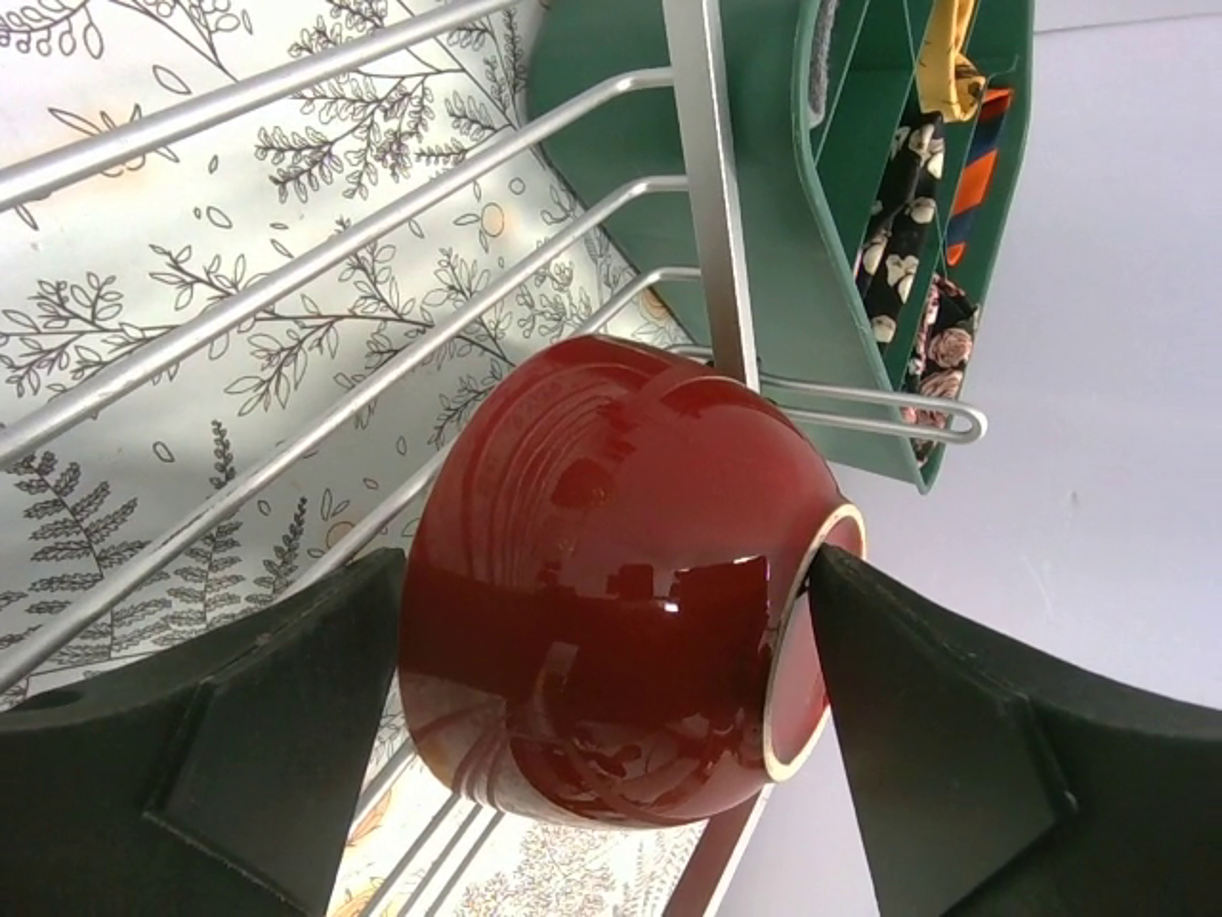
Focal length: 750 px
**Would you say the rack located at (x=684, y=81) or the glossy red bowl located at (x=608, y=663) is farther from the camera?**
rack

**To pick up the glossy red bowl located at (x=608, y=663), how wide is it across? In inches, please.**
2.9

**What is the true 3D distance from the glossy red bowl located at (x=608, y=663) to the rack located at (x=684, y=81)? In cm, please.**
11.6

